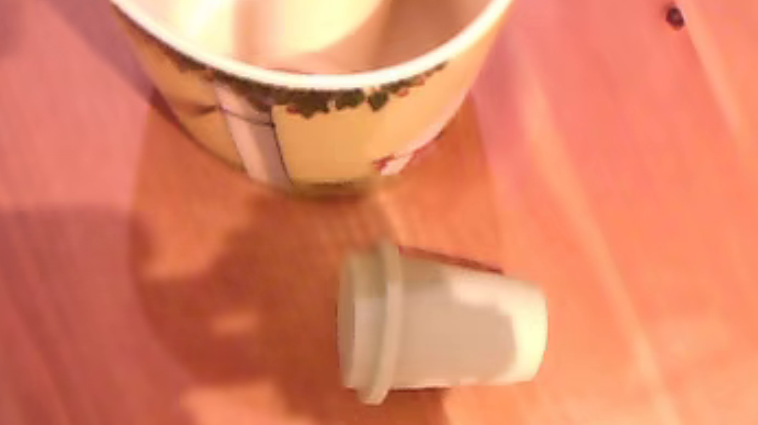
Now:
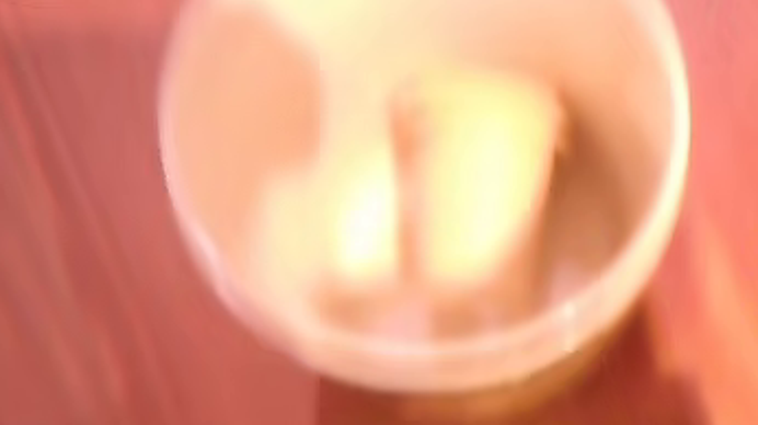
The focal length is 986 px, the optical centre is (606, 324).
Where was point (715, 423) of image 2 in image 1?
[521, 232]
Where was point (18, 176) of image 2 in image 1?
out of view
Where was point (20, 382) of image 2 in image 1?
out of view
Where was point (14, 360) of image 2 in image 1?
out of view
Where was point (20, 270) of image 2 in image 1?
out of view
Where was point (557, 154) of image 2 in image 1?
out of view
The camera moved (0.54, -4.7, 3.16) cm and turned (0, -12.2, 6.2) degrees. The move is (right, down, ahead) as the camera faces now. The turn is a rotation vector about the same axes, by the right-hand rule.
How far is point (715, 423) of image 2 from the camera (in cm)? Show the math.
In image 1: (521, 232)
Lens distortion: small
Without the rotation = (521, 232) rotated by (0, 12.2, -6.2) degrees = (722, 230)
Parallax in y = 230 - 423 = -193 px
Pixels from centre = 230 - 324 = -94 px
Depth = (focal length * move down - pixels from centre * move ahead) / parallax = (986 * (-4.7) - (-94) * 3.16) / (-193) = (-4634.2 - (-297.04)) / (-193) = -4337.16 / (-193) = 22.5 cm
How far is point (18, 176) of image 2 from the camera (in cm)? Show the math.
In image 1: out of view, so can't triangulate
Depth ≈ 23.6 cm
